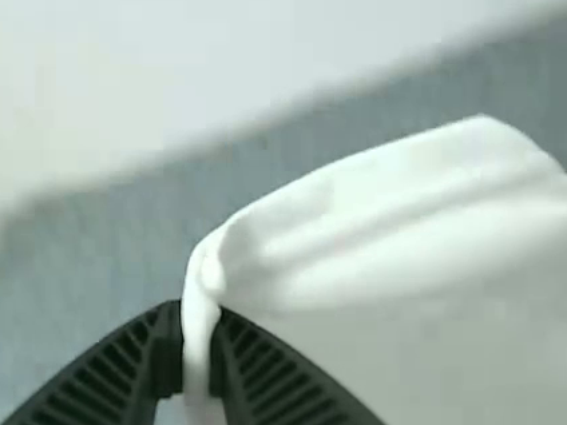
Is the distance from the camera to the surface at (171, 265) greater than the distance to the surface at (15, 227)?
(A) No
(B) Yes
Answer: A
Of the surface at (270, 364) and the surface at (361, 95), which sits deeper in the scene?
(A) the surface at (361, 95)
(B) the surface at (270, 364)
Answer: A
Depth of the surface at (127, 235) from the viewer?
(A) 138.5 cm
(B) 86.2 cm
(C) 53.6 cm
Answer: C
